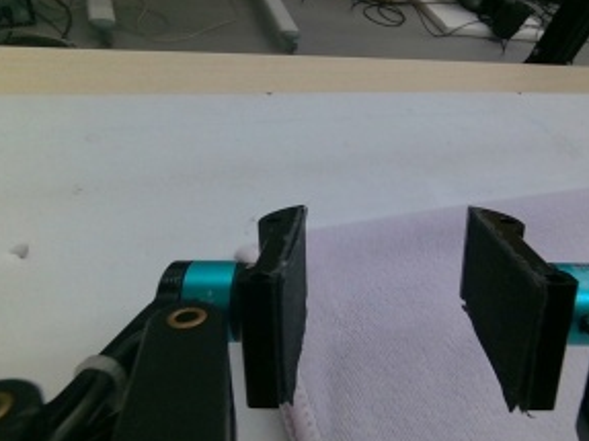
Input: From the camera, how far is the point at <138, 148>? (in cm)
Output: 21 centimetres
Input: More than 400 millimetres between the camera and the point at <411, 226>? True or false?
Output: false
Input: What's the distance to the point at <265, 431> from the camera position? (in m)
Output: 0.14 metres
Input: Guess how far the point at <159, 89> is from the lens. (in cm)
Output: 26 centimetres
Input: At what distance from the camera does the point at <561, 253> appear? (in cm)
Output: 22 centimetres
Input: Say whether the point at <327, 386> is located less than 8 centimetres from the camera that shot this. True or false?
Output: false
